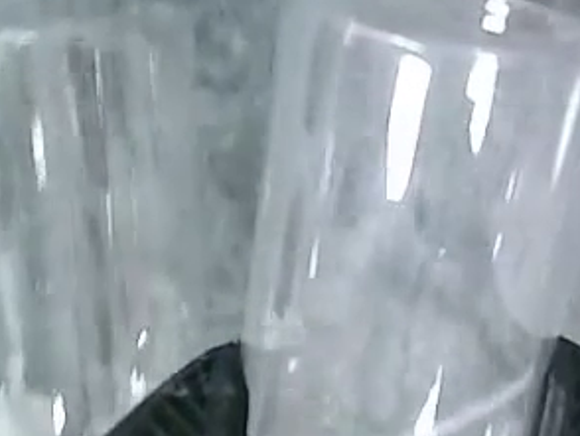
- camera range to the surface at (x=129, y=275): 0.21 metres
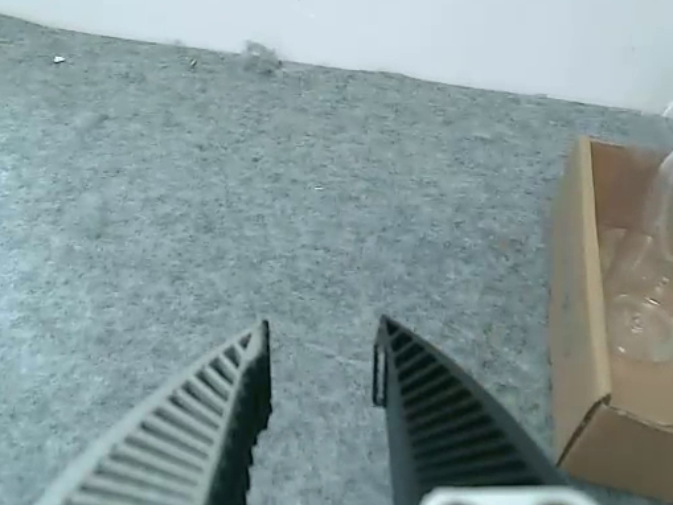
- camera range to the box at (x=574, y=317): 0.24 metres
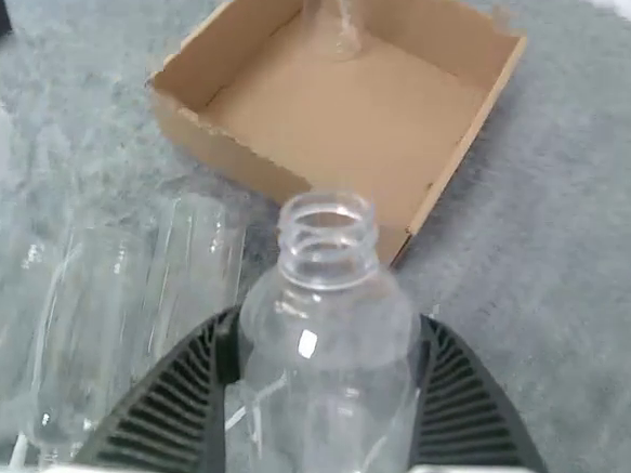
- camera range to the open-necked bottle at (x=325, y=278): 0.11 metres
